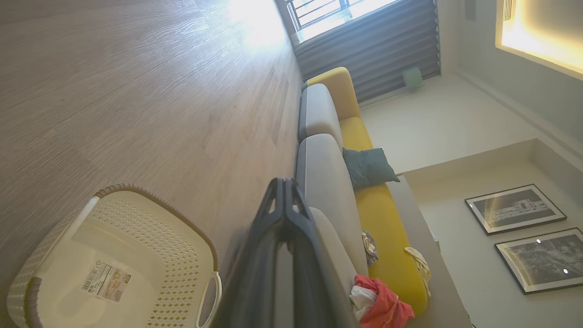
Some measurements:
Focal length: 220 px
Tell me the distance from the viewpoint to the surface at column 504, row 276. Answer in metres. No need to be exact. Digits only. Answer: 1.58
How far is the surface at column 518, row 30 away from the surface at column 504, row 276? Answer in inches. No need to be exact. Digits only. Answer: 100
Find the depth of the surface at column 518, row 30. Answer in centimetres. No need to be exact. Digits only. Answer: 227
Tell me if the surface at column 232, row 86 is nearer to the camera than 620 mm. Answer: no
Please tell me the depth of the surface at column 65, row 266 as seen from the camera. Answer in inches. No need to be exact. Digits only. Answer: 14
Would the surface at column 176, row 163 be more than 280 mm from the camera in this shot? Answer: yes
